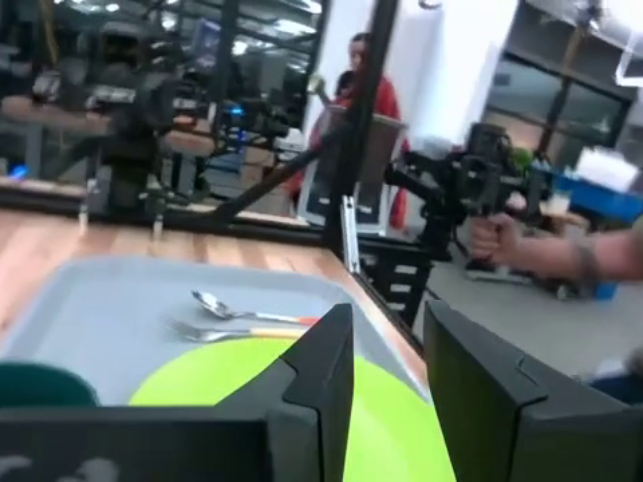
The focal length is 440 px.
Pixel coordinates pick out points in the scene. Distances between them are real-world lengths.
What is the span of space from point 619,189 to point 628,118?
1.591 meters

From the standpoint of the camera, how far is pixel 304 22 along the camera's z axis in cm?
414.4

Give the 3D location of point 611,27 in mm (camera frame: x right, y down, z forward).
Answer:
(3016, -2224, 4315)

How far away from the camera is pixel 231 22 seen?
7.814ft

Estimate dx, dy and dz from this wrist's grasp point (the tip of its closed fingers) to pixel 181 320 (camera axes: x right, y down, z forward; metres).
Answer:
(-0.168, 0.067, 0.372)

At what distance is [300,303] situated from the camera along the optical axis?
23.28 inches

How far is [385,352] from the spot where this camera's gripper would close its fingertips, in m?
0.388

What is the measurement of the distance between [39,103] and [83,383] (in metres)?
0.463

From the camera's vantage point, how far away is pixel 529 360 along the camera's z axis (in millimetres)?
70

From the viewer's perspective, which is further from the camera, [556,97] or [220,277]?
[556,97]

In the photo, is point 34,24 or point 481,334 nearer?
point 481,334

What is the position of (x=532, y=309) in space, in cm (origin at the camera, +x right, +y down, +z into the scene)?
(161.8, 52.9, 321.7)

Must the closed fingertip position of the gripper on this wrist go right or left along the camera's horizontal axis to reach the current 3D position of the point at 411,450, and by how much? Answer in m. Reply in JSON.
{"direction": "right", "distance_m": 0.055}

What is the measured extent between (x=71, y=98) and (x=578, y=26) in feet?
17.421

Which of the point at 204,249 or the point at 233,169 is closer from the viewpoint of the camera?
the point at 204,249

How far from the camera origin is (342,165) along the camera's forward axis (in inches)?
31.90

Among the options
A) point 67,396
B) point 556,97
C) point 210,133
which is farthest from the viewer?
point 556,97

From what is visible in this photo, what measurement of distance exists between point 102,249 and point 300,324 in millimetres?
304

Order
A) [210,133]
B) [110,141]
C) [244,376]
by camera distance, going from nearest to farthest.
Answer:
[244,376]
[110,141]
[210,133]

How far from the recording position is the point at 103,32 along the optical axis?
531 millimetres

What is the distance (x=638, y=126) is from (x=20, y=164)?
18.718 ft

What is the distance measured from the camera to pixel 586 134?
4.708 metres

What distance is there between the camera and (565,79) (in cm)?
454.5

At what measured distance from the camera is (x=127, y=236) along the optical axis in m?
0.685

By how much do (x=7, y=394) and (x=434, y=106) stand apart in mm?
4901

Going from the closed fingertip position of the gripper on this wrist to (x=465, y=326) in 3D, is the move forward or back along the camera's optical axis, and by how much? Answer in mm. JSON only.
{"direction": "back", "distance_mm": 21}

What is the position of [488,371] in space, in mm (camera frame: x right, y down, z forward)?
(26, 21, 67)
